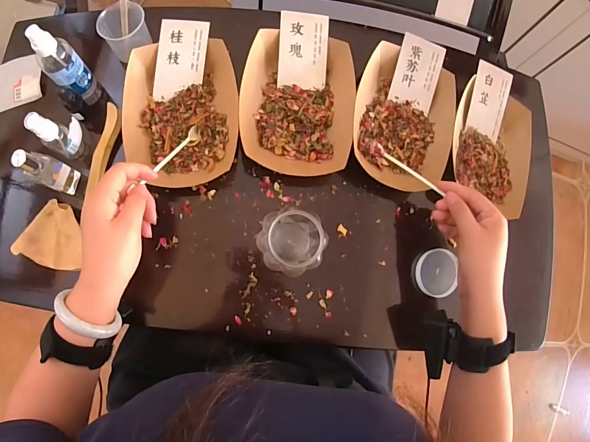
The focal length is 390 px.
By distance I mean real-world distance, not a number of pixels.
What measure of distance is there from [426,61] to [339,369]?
379 mm

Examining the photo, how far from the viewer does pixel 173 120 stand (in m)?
0.40

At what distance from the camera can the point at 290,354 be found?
403 millimetres

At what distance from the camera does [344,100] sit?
417 mm

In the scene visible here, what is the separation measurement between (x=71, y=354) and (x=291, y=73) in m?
0.37

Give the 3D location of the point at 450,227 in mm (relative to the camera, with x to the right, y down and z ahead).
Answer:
(167, 4, 388)

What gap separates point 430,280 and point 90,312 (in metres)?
0.35

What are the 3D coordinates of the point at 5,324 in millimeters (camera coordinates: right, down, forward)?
(-882, 319, 915)

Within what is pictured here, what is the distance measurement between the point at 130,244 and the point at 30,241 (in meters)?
0.17

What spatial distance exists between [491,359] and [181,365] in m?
0.33

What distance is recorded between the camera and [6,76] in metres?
0.38

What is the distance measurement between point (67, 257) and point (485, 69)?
1.810ft

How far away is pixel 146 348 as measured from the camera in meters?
0.41

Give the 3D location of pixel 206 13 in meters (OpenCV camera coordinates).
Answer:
(-0.092, -0.246, 0.398)

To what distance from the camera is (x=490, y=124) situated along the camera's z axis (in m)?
0.45

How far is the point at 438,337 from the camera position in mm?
364

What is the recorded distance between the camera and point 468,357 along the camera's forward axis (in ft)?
1.12

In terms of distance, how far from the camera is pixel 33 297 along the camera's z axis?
14.93 inches
